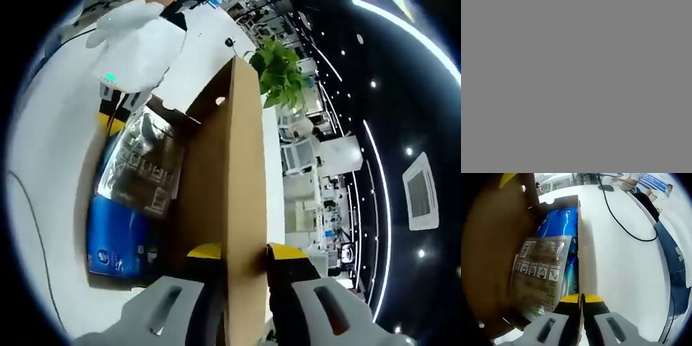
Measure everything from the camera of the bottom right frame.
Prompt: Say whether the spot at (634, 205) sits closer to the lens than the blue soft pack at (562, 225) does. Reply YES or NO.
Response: NO

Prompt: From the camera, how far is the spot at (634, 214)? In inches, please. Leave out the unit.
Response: 8.3

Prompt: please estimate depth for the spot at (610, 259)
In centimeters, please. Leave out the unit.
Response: 16.9

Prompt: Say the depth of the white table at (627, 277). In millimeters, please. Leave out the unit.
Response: 148

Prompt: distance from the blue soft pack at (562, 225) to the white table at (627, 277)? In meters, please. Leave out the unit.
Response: 0.180

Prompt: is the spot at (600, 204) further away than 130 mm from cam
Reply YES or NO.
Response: YES

